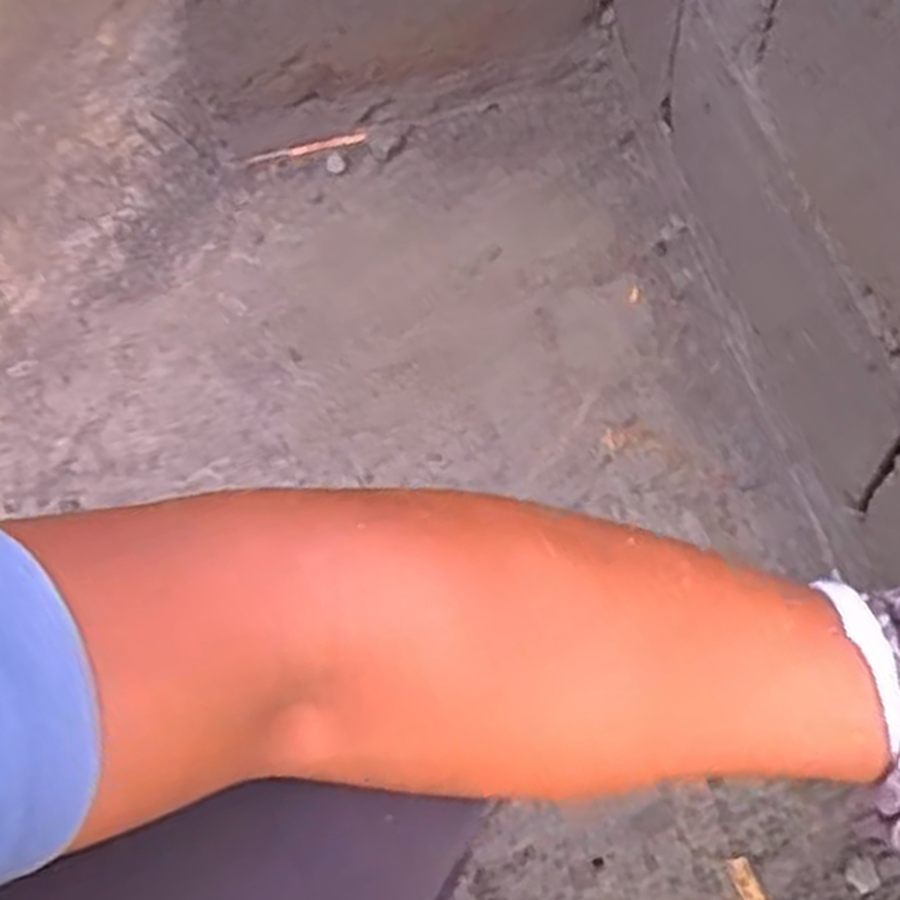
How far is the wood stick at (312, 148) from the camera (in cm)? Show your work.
Opposite edges: (242, 165), (368, 135)
Physical size ≈ 12.8 cm
Size in the image = sqrt((368 - 242)^2 + (165 - 135)^2) = 130 px
Focal length ≈ 1140 px
Distance from the camera = focal length * physical size / size in the image = 1140 * 12.8 / 130 = 112.2 cm
